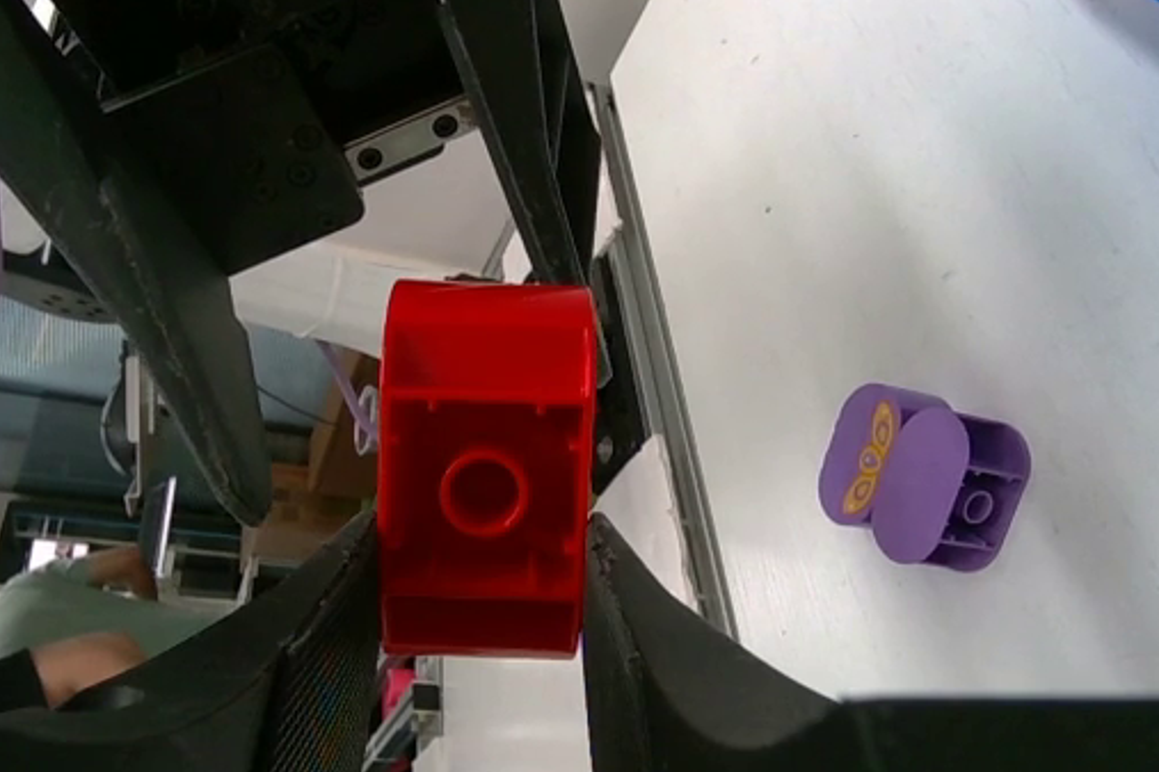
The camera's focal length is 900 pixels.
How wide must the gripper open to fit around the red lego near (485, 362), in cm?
3.1cm
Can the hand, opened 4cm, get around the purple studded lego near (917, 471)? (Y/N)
N
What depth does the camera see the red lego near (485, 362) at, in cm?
13.2cm
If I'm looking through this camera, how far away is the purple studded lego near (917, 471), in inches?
13.9in
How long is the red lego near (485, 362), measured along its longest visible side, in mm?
57mm
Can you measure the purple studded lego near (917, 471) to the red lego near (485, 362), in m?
0.274m
